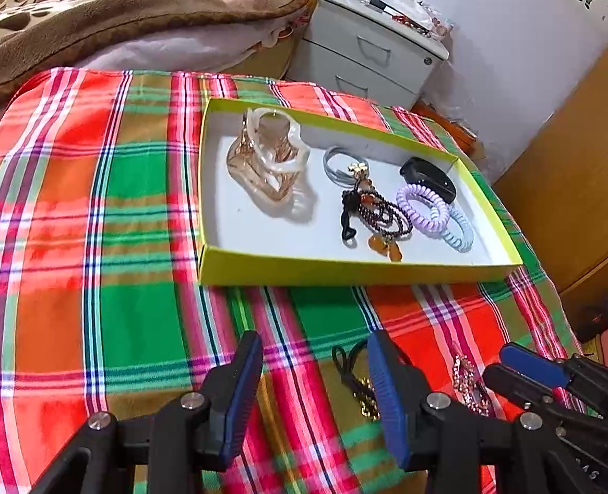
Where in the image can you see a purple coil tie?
[423,208]

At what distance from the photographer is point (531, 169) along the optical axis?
106.2 centimetres

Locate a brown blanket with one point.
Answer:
(84, 2)

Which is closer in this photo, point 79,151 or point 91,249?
point 91,249

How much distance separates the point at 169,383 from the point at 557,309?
0.409m

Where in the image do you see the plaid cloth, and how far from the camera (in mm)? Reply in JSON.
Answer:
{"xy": [58, 263], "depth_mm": 140}

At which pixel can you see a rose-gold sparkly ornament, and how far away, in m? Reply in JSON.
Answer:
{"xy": [470, 383], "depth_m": 0.194}

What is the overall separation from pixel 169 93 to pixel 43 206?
161 mm

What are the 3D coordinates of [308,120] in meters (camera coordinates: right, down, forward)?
(0.004, -0.110, 0.264)

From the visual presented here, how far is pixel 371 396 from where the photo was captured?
163mm

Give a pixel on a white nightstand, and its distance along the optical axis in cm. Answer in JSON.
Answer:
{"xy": [371, 49], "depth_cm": 76.8}

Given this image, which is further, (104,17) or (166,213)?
(104,17)

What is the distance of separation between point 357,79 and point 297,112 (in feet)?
2.353

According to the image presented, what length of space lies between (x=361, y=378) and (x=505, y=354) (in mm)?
117

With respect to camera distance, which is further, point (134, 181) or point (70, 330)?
point (134, 181)

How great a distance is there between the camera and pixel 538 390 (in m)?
0.141

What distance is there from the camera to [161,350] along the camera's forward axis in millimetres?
140

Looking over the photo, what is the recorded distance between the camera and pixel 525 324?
0.256m

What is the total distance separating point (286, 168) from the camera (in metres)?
0.192

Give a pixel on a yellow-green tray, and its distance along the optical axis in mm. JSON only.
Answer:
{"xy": [355, 270], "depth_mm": 183}

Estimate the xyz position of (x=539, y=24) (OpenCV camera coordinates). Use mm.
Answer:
(941, -918, 794)

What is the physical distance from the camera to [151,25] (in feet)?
1.241

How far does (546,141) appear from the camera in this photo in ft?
3.303
